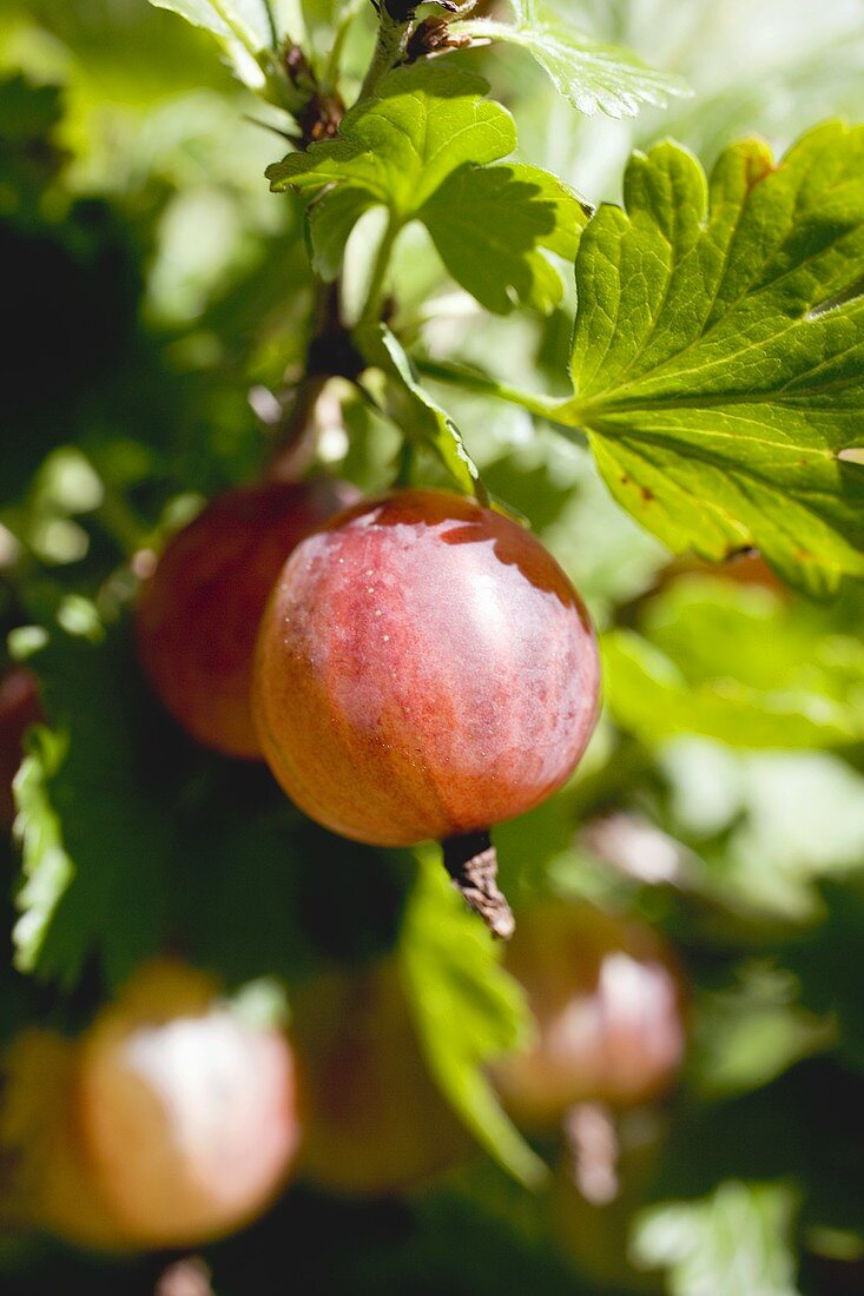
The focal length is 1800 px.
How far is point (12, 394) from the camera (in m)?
0.136
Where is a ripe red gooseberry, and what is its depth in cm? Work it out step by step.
Position in the image: (424, 673)
Opposite edges: (394, 844), (452, 497)
Span in pixels = √((452 − 394)² + (844 − 497)²) = 352 px
Physical span ≈ 1.8 cm
Distance = focal length × physical span ÷ span in pixels = 1800 × 1.8 ÷ 352 = 9.2 cm
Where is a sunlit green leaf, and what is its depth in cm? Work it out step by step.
Position in the image: (465, 1011)
Opposite edges: (423, 860), (525, 1182)
Span in pixels = √((525 − 423)² + (1182 − 860)²) = 338 px
Physical span ≈ 2.5 cm
Distance = focal length × physical span ÷ span in pixels = 1800 × 2.5 ÷ 338 = 13.3 cm
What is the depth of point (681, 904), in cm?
17.5
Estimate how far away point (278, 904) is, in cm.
13.4
